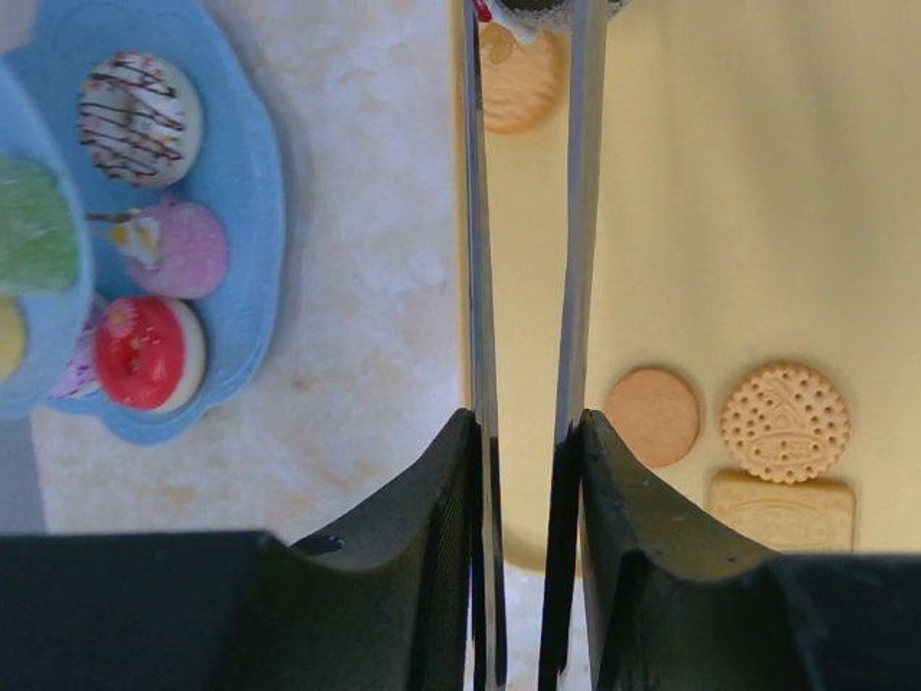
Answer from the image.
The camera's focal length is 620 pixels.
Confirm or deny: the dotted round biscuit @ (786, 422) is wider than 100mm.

no

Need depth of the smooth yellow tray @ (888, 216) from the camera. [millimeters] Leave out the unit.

236

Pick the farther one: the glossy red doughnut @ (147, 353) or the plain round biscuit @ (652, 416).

glossy red doughnut

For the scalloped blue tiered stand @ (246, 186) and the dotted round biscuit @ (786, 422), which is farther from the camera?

scalloped blue tiered stand

